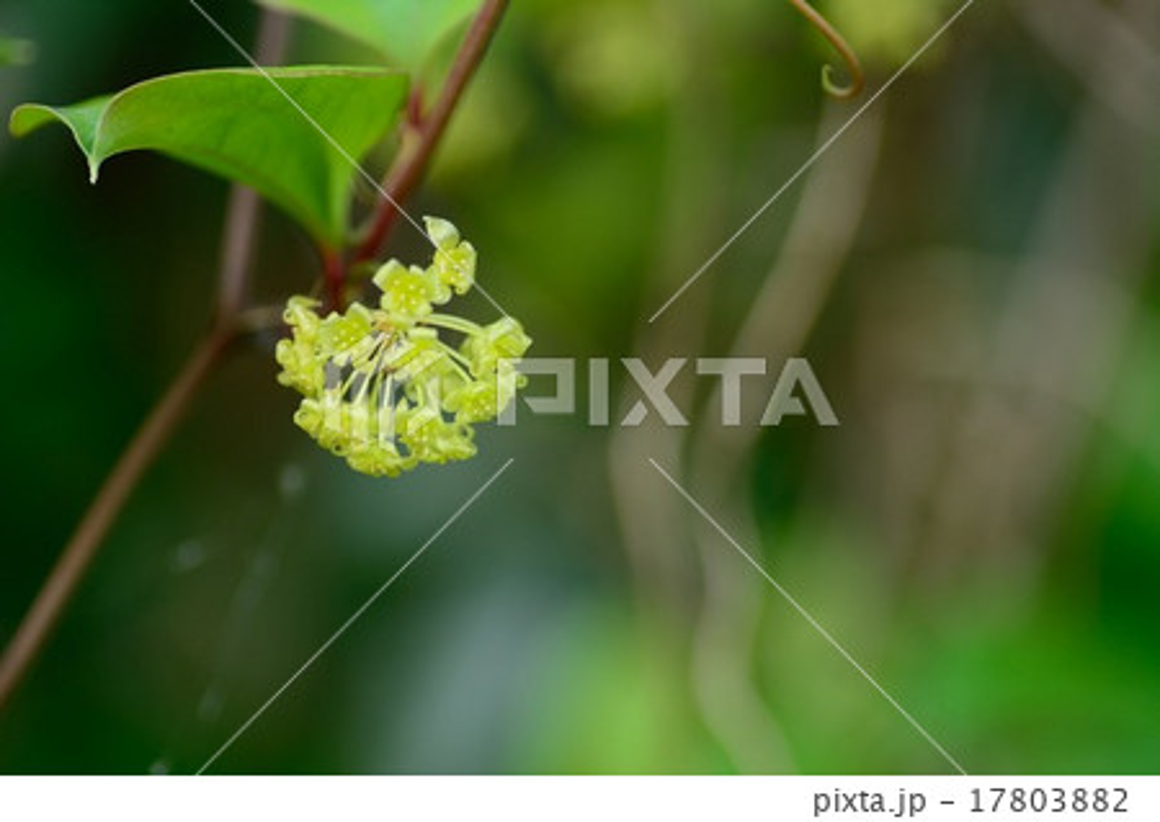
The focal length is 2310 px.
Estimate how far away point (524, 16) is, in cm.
48.8
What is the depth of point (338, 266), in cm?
34.5
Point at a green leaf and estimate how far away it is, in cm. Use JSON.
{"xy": [248, 130], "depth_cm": 32.9}
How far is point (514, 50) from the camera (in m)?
0.491
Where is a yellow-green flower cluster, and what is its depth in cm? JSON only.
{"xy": [400, 367], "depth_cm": 32.6}
